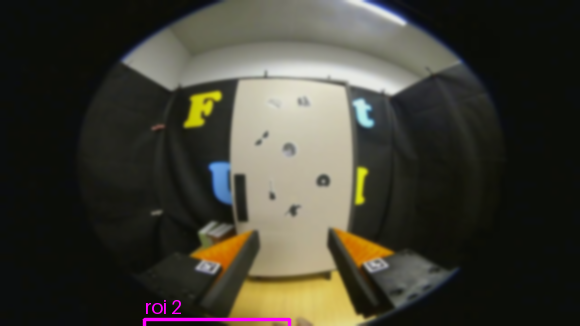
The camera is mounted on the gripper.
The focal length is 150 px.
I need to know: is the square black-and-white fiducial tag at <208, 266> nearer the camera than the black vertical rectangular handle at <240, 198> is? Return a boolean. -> true
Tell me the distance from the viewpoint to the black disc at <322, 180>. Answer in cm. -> 37.7 cm
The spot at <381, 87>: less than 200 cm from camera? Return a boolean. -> true
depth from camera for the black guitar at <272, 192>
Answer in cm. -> 36.3 cm
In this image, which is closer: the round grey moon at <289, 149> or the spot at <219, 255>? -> the spot at <219, 255>
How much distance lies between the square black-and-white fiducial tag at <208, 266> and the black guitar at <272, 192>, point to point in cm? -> 30.1 cm
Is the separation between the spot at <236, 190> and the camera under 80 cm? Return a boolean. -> true
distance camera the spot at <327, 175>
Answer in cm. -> 37.9 cm
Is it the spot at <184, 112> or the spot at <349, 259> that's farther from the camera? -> the spot at <184, 112>
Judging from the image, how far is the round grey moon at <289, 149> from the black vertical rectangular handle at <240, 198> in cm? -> 18.7 cm
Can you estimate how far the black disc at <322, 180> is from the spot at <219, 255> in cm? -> 32.4 cm
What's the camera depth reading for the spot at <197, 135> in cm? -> 78.5 cm
